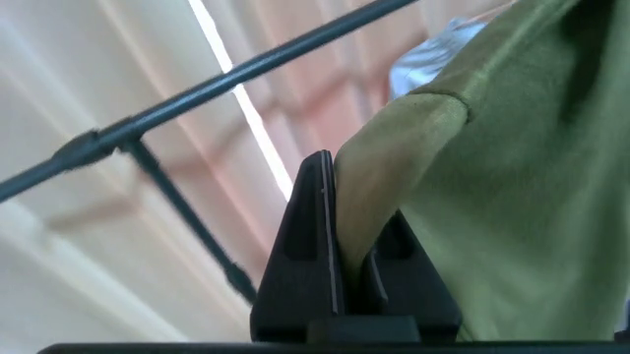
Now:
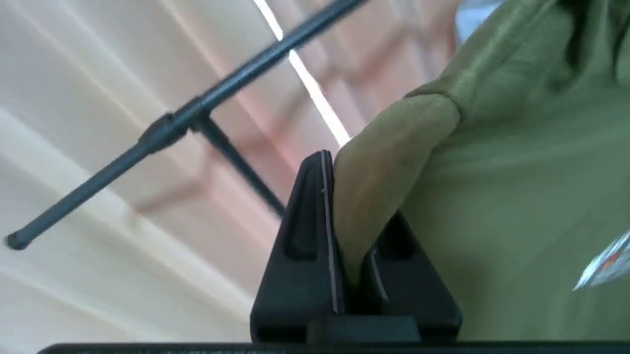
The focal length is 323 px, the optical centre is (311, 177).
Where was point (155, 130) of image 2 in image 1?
[75, 146]
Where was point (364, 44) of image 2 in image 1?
[307, 84]
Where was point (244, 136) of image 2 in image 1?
[178, 159]
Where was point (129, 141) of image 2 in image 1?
[48, 152]
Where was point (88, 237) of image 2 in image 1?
out of view
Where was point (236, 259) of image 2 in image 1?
[159, 282]
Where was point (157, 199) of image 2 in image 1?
[74, 215]
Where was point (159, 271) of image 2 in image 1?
[67, 294]
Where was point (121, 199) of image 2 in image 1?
[31, 214]
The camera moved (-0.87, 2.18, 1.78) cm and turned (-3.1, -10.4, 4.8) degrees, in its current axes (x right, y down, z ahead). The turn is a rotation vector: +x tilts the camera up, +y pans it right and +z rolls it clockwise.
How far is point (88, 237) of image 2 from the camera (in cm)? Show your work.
In image 1: out of view, so can't triangulate
Estimated depth ≈ 55.0 cm
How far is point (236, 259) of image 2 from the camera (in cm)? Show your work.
In image 1: (159, 282)
Lens distortion: small
Without the rotation = (159, 282) rotated by (3.1, 10.4, -4.8) degrees = (235, 266)
Parallax in y = 266 − 259 = 7 px, too small to triangulate
Estimated depth ≈ 69.5 cm
